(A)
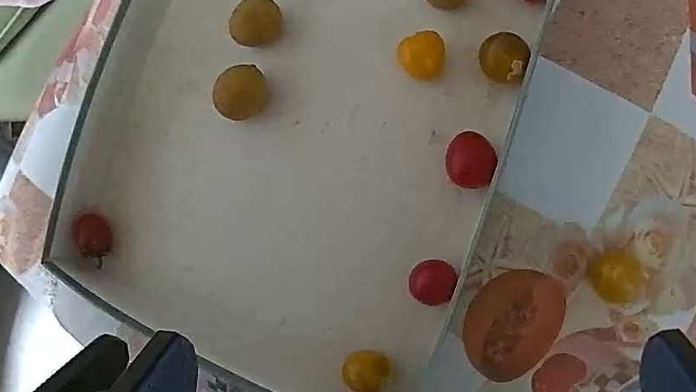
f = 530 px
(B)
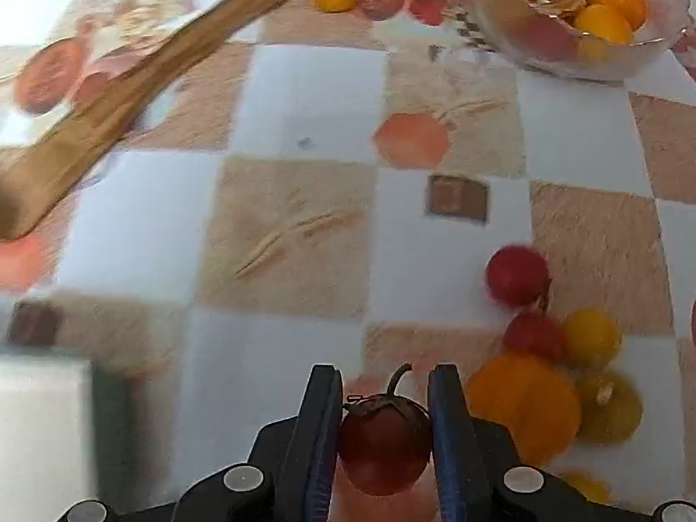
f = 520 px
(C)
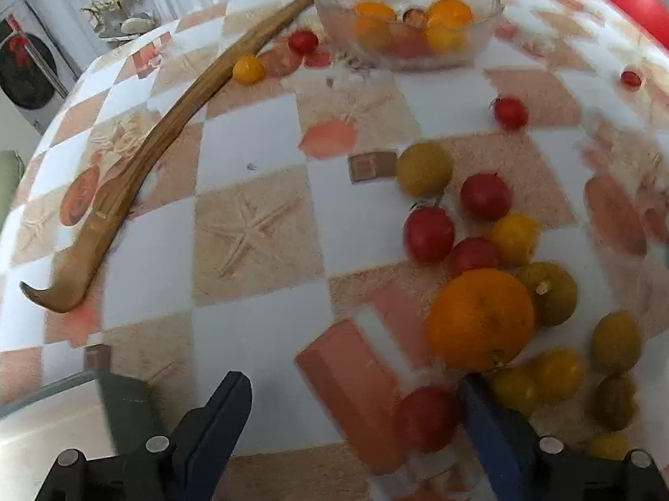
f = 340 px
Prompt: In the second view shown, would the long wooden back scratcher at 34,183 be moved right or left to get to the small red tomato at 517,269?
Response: right

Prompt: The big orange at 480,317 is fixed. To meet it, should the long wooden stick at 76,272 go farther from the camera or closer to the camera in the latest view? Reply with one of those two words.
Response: closer

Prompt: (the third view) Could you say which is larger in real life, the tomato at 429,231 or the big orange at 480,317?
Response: the big orange

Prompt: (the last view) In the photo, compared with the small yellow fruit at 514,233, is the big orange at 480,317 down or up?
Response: down

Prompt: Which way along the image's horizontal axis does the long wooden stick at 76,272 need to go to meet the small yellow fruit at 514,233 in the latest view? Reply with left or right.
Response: right

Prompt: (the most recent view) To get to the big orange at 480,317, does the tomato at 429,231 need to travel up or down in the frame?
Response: down

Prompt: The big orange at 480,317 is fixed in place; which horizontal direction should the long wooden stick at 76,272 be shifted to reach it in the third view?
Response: right

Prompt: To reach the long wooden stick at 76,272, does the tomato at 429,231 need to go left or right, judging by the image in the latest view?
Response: left

